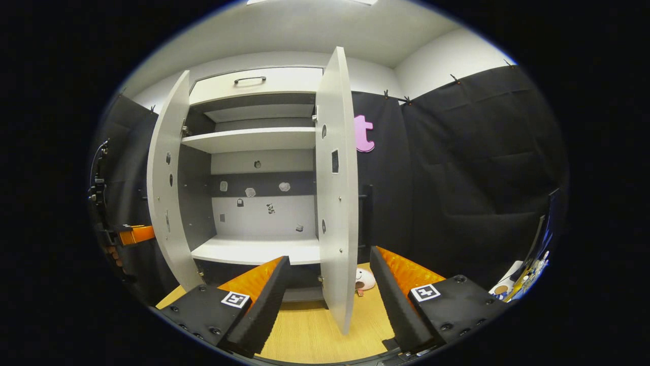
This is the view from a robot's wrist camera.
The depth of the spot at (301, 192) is 322 mm.
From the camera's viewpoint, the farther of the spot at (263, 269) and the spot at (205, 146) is the spot at (205, 146).
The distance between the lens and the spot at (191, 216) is 191 mm.
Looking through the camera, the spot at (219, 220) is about 277 mm away.
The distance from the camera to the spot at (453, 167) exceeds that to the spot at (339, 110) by 244 mm.
